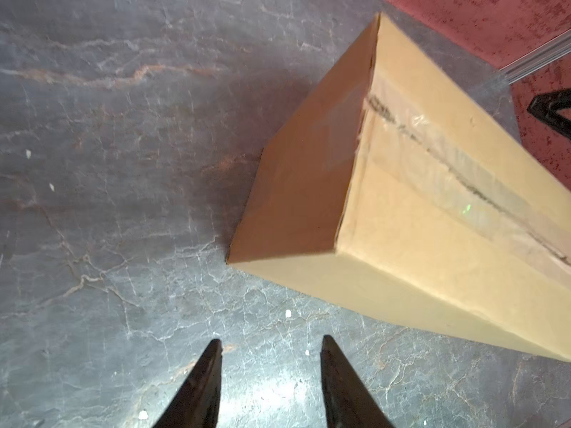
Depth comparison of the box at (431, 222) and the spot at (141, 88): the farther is the spot at (141, 88).
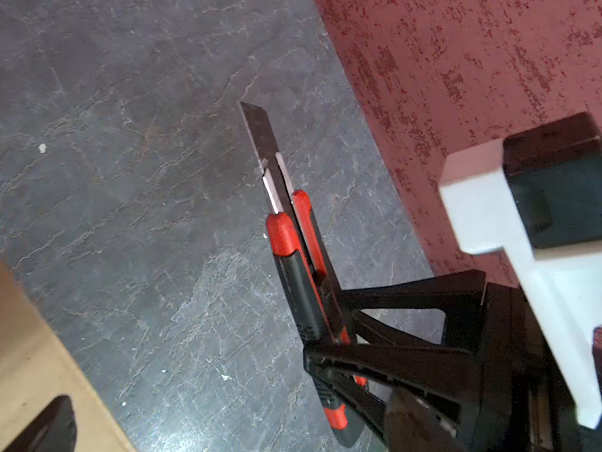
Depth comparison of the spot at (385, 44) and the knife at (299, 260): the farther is the spot at (385, 44).
